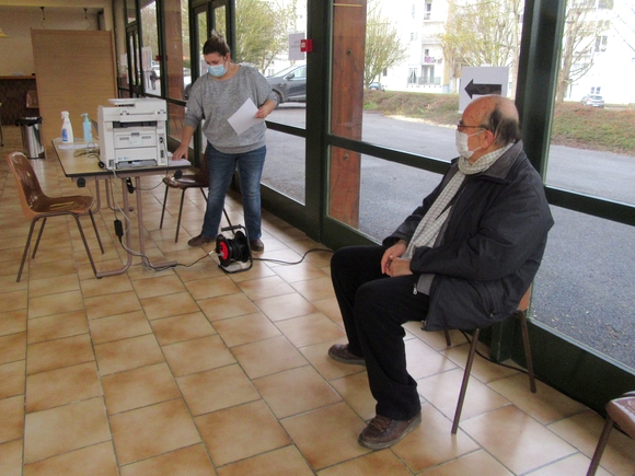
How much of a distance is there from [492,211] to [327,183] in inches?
88.9

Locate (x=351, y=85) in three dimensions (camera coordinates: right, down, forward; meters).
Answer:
(0.22, -0.99, 3.64)

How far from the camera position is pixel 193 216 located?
4.78 m

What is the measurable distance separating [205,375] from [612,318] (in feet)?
5.37

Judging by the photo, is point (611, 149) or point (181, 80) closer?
point (611, 149)

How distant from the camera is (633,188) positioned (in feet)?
6.49

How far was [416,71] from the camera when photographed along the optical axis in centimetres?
312

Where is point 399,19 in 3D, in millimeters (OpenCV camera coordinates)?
(472, -1266, 3243)

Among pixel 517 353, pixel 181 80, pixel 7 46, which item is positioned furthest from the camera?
pixel 7 46

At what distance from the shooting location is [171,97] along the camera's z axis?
747 centimetres

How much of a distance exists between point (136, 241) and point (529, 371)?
116 inches

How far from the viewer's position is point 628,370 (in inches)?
78.4

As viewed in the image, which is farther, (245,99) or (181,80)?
(181,80)

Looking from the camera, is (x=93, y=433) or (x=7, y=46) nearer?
(x=93, y=433)

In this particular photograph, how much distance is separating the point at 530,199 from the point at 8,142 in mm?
9763

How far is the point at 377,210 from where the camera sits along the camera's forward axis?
3.61 m

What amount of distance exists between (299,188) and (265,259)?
3.20 ft

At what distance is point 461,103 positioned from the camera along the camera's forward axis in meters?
2.59

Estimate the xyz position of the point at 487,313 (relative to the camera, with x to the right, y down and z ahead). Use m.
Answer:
(0.55, 0.24, 1.82)

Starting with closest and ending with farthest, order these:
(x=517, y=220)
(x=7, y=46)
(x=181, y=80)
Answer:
1. (x=517, y=220)
2. (x=181, y=80)
3. (x=7, y=46)

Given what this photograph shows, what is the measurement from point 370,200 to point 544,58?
1657 millimetres

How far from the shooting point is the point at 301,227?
4351 millimetres

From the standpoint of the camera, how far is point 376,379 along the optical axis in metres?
1.94
